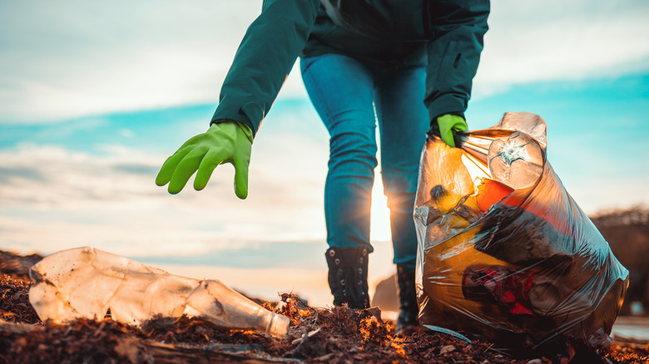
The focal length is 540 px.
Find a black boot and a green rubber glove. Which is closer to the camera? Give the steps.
Black boot: at (407, 300), depth ≈ 152.1 cm
Green rubber glove: at (210, 157), depth ≈ 101.4 cm
Comparison: 101.4 < 152.1
Closer to the camera: green rubber glove
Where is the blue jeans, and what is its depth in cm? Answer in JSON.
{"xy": [357, 145], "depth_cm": 141.6}
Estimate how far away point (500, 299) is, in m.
1.113
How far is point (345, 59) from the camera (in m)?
1.514
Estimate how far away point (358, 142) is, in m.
1.419
